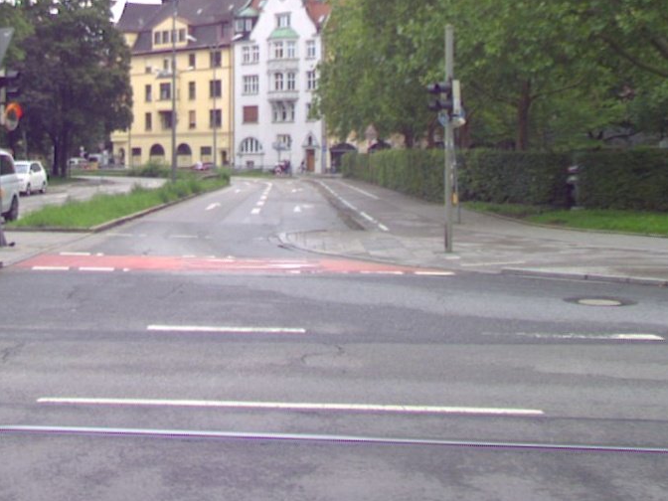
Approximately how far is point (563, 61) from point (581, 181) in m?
6.00

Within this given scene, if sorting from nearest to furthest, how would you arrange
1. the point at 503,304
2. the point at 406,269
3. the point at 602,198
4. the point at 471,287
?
1. the point at 503,304
2. the point at 471,287
3. the point at 406,269
4. the point at 602,198

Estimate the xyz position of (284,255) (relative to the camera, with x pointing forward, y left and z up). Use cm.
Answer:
(1607, 82, -9)

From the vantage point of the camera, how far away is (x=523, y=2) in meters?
21.6

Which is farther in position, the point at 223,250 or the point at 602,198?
the point at 602,198

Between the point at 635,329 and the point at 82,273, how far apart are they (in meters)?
6.97

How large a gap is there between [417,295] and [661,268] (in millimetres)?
4427

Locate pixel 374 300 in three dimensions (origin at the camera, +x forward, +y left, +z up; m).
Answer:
(11.03, -0.39, -0.52)

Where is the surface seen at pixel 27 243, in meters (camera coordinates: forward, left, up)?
(17.17, 5.47, 0.09)

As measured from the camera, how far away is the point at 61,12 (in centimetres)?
7253

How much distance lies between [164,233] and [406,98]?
88.2 ft

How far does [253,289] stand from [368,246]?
6.59 metres

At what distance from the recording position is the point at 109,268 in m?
13.7

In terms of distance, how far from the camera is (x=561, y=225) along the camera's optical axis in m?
22.2

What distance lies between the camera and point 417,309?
10354mm

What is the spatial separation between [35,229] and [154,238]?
3.26 m

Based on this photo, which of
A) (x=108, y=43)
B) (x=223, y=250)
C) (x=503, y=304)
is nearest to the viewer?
(x=503, y=304)

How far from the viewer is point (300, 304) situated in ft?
34.5

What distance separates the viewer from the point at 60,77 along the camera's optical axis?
72.3m

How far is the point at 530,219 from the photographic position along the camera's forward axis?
24430 millimetres

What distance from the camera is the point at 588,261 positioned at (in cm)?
1482

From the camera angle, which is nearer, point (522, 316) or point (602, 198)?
point (522, 316)
